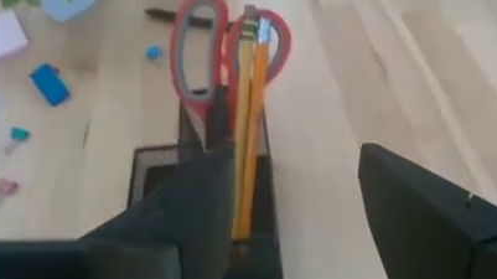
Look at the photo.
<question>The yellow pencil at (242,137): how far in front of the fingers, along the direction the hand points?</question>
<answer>13.2 centimetres.</answer>
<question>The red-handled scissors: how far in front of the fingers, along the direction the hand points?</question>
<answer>15.3 centimetres.</answer>
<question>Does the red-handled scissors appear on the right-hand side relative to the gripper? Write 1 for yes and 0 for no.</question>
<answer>0</answer>
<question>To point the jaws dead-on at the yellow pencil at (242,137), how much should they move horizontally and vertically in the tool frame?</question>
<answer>Left: 2.3 centimetres, down: 5.2 centimetres.</answer>
